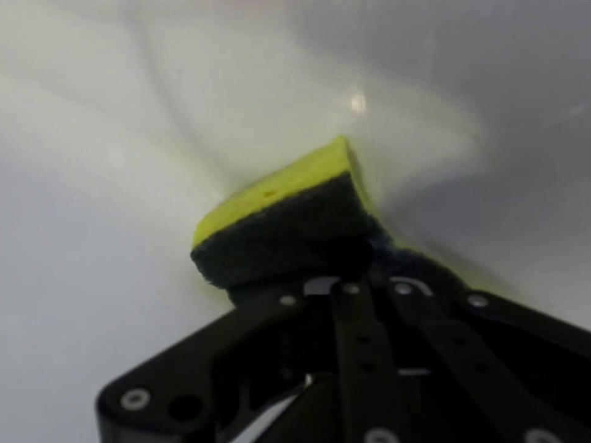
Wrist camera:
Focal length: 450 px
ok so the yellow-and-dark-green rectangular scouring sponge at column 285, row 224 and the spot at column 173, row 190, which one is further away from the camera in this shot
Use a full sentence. Comparing the yellow-and-dark-green rectangular scouring sponge at column 285, row 224 with the spot at column 173, row 190, the object at greater depth is the spot at column 173, row 190.
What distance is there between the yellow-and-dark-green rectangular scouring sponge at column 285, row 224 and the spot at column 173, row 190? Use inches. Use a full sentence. From the yellow-and-dark-green rectangular scouring sponge at column 285, row 224 to the spot at column 173, row 190 it is 2.6 inches.
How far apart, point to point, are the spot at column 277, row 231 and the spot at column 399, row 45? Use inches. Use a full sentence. The segment joining the spot at column 277, row 231 and the spot at column 399, row 45 has a length of 2.6 inches.
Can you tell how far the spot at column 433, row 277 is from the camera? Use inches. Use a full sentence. The estimated depth of the spot at column 433, row 277 from the camera is 6.3 inches.
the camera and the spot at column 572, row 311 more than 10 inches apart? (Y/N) N
